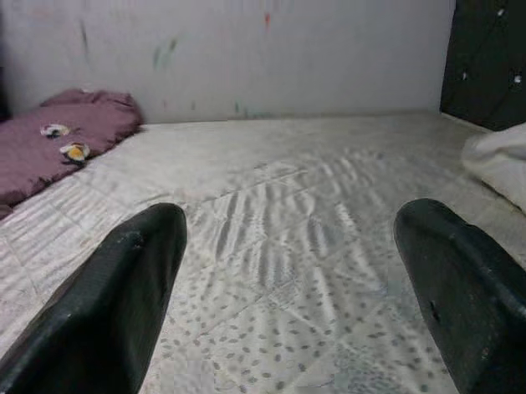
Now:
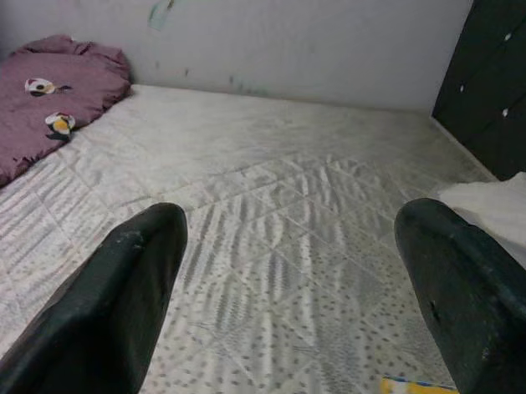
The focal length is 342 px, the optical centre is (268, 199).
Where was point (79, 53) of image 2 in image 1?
[91, 101]
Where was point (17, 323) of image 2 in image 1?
[33, 304]
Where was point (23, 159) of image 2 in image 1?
[39, 178]
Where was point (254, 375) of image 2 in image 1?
[315, 322]
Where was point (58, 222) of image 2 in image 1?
[75, 222]
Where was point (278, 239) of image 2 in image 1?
[311, 210]
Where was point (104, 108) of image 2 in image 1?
[117, 140]
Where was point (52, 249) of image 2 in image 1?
[69, 242]
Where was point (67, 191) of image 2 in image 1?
[83, 199]
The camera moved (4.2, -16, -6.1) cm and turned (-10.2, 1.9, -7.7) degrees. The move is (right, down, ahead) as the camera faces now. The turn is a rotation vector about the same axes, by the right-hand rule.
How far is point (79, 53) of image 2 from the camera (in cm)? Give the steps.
In image 1: (91, 101)
Lens distortion: small
Without the rotation = (91, 101) rotated by (10.2, -1.9, 7.7) degrees = (82, 2)
Shift in y = 2 - 53 = -51 px
Pixels from centre = 2 - 199 = -197 px
Depth = (focal length * move down - pixels from centre * move ahead) / shift = (342 * (-16) - (-197) * (-6.1)) / (-51) = (-5472 - 1201.7) / (-51) = -6673.7 / (-51) = 130.9 cm
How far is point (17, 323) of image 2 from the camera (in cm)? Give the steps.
In image 1: (33, 304)
Lens distortion: small
Without the rotation = (33, 304) rotated by (10.2, -1.9, 7.7) degrees = (15, 210)
Shift in y = 210 - 323 = -113 px
Pixels from centre = 210 - 199 = 11 px
Depth = (focal length * move down - pixels from centre * move ahead) / shift = (342 * (-16) - 11 * (-6.1)) / (-113) = (-5472 - (-67.1)) / (-113) = -5404.9 / (-113) = 47.8 cm
